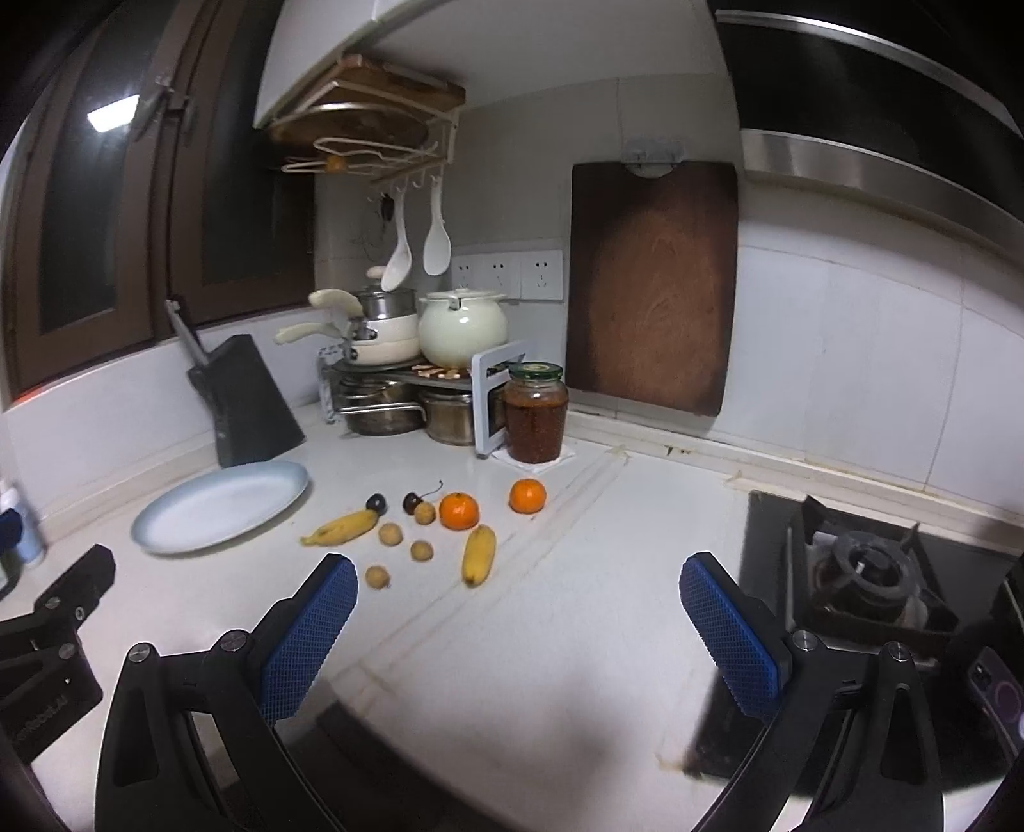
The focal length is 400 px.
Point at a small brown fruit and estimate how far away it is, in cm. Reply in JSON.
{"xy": [425, 512], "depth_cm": 46.6}
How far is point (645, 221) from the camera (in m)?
0.510
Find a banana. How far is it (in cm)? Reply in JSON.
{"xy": [338, 527], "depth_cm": 42.2}
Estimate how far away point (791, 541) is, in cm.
36.5
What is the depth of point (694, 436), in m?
0.611
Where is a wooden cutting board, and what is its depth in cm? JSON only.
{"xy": [652, 281], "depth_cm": 53.9}
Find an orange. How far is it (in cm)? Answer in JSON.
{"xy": [459, 510], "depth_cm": 45.2}
